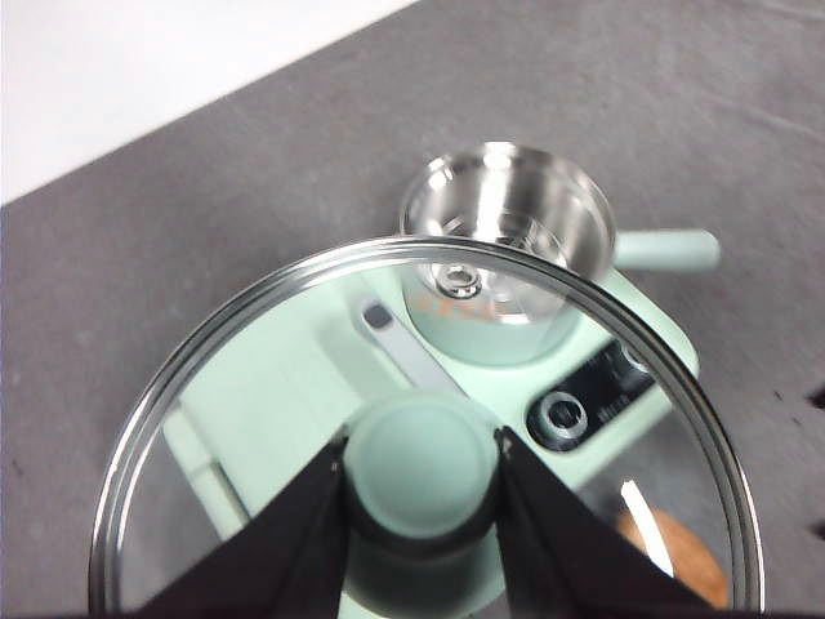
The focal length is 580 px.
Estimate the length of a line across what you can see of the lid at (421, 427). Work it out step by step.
Physical span ~ 15.3 cm
Endpoints: (125, 427), (719, 427)
Span in pixels = 719 - 125 = 594 px
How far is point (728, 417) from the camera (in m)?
0.507
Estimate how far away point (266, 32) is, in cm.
66.3
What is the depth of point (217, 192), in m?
0.615
